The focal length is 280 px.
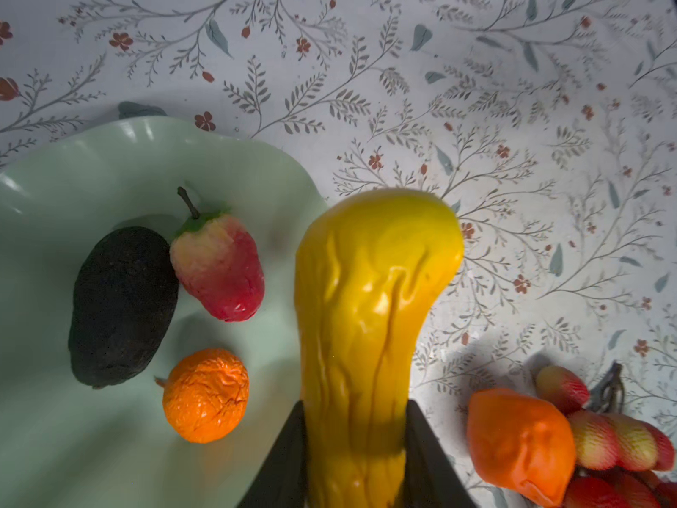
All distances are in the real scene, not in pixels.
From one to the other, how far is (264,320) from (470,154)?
0.784 feet

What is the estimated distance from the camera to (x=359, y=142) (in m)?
0.255

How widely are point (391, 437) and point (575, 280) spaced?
31.6 cm

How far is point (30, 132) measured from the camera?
0.212m

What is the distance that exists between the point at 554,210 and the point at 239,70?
327 millimetres

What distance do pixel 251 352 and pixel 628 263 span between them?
39.9cm

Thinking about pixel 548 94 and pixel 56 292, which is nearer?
pixel 56 292

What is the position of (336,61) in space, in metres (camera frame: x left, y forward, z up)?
(0.001, 0.258, 0.163)

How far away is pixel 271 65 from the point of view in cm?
24.7

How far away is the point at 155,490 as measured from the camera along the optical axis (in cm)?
17.5

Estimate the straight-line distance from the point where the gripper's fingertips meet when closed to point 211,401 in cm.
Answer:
11.5

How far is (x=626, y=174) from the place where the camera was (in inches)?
12.13

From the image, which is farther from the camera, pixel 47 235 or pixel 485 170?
pixel 485 170

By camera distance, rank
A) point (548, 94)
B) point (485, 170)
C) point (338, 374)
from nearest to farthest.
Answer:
1. point (338, 374)
2. point (485, 170)
3. point (548, 94)

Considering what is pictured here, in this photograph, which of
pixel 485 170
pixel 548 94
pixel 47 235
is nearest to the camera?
pixel 47 235

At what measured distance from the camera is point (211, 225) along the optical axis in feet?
0.589

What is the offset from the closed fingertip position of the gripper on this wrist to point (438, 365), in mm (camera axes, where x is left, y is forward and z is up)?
(-85, 155, -42)

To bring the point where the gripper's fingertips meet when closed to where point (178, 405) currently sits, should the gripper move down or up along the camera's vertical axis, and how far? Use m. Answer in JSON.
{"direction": "down", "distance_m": 0.030}

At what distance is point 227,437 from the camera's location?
0.643 feet

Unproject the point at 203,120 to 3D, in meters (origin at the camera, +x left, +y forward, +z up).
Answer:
(0.106, 0.233, 0.099)

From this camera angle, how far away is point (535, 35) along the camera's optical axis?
0.303 m

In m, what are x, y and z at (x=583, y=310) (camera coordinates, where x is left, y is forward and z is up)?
(-0.255, 0.281, -0.054)

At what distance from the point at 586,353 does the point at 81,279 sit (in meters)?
0.420

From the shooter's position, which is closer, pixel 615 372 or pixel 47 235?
pixel 47 235

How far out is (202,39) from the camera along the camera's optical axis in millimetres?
239

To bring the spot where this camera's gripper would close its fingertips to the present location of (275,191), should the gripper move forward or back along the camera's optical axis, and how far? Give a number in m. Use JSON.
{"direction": "forward", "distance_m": 0.094}

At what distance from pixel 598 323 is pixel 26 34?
21.41 inches
